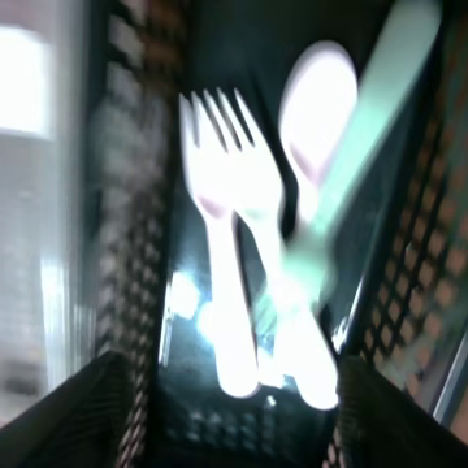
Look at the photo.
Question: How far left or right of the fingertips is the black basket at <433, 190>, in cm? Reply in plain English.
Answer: The arm's lateral step to align the jaws with the black basket at <433, 190> is 7.7 cm right.

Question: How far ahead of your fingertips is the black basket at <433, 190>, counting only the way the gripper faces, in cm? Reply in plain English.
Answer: Along the gripper's pointing direction, the black basket at <433, 190> lies ahead of the fingertips by 8.2 cm.

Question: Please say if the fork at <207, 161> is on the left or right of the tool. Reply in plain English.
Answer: With respect to the fingers, the fork at <207, 161> is located on the left.

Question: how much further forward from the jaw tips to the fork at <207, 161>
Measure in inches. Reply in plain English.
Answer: The remaining forward travel before the fingers are even with the fork at <207, 161> is 4.5 in.

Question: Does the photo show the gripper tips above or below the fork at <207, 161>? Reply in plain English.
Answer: In the photo, the gripper tips are below the fork at <207, 161>.

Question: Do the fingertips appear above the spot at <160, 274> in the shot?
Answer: No.

